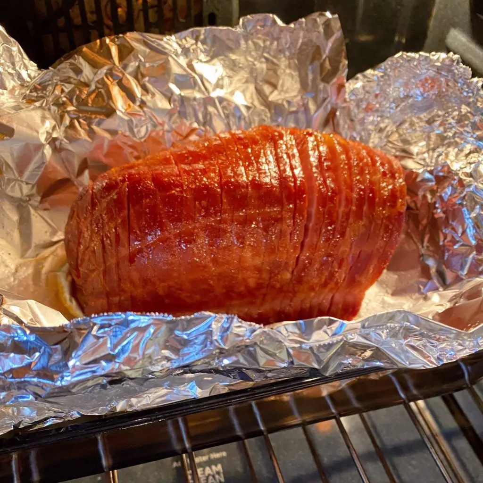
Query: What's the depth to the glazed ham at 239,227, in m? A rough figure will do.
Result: approximately 0.51m
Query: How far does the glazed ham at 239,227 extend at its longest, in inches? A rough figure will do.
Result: approximately 9in
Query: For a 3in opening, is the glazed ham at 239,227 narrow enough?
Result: no
